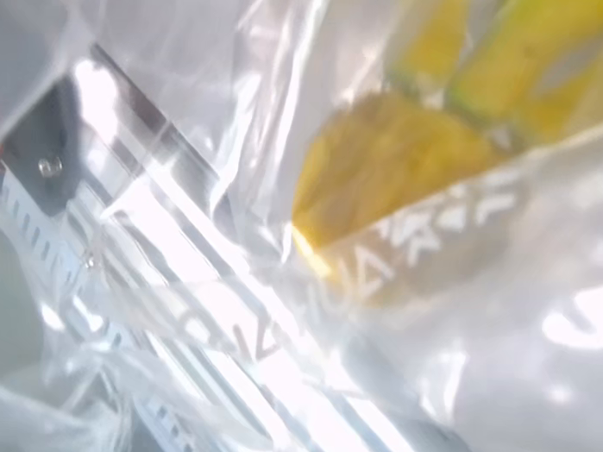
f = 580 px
(1) How far into the scene is the spot at (163,33), counting from the camera (mm)?
Solution: 234
(2) How far off is the spot at (361,394) from whoever took this picture (mm)?
Solution: 239
(3) Compute the norm of the vector from the spot at (4,148) to the spot at (88,295). (in mm)
Solution: 89
(4) Is the spot at (50,187) at less than 170 mm from the camera? (yes/no)
Solution: no
(5) depth check: the spot at (4,148) vs the spot at (380,170), which is farther
Solution: spot at (4,148)
(6) What's the spatial distance between the spot at (361,394) and the spot at (50,187) (mm)?
Solution: 192
(7) What depth would a depth sensor at the camera report for the spot at (88,295) (mm)?
Solution: 324
(8) What's the z-distance of the spot at (247,342) from the camera (mm)?
Solution: 265
